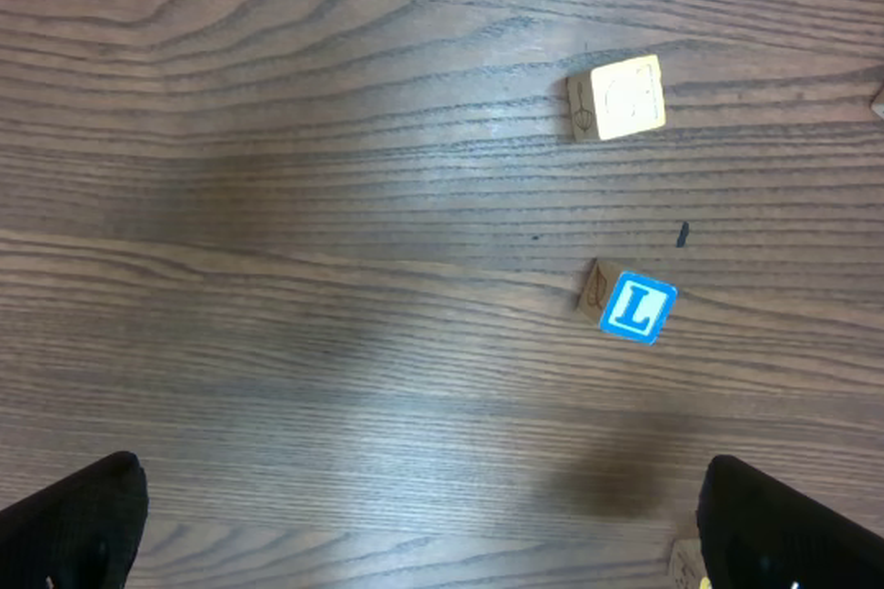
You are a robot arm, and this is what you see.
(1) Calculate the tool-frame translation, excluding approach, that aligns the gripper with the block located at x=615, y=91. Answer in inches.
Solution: Right: 3.3 inches; up: 2.0 inches.
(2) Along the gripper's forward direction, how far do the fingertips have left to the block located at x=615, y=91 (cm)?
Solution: 16.9 centimeters.
